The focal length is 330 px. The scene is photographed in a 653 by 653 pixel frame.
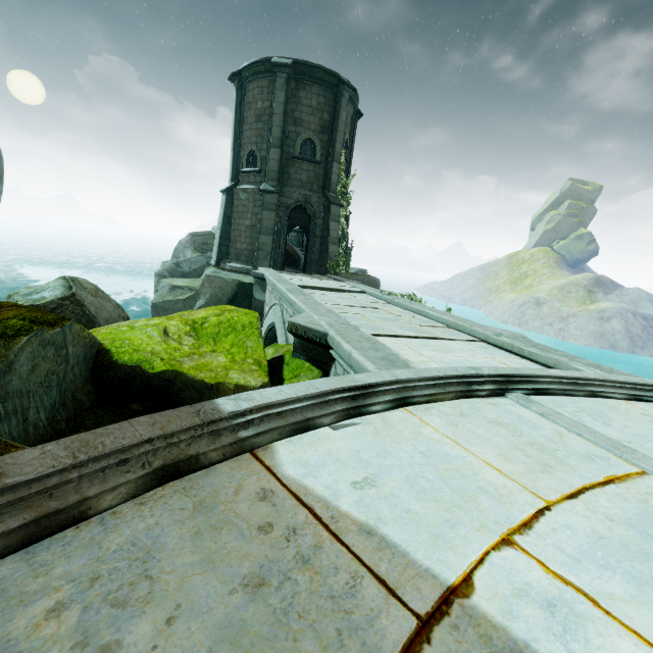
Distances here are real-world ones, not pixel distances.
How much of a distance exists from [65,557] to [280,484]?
939 mm

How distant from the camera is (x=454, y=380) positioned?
11.5ft

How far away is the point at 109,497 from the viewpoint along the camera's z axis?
154cm

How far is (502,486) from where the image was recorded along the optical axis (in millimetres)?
2062

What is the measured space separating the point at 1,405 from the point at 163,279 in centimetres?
1679

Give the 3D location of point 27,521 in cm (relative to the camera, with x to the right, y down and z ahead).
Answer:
(-122, 79, 133)

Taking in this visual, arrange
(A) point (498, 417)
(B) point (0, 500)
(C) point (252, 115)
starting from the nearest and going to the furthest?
1. (B) point (0, 500)
2. (A) point (498, 417)
3. (C) point (252, 115)

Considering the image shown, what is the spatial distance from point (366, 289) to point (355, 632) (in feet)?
37.7

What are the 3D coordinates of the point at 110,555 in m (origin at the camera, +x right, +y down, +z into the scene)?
(-0.87, 0.92, 1.31)

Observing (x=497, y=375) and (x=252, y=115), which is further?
(x=252, y=115)

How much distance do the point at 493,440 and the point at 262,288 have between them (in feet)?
40.4

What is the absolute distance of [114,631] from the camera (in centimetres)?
107

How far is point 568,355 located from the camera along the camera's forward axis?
5.40 meters

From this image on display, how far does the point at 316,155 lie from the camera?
16812mm

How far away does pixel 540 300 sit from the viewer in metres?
44.1

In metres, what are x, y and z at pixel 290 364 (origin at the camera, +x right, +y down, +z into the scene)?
(-0.61, 0.65, 5.54)

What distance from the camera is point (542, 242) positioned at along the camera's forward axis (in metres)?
62.3

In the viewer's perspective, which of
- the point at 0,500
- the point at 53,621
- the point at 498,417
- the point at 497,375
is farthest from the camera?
the point at 497,375

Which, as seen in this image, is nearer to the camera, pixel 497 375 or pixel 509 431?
pixel 509 431

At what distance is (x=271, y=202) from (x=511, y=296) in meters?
48.0

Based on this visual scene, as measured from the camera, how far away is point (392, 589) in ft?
4.34

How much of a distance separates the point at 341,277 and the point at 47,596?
1640 cm

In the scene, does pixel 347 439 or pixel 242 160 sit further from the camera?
pixel 242 160
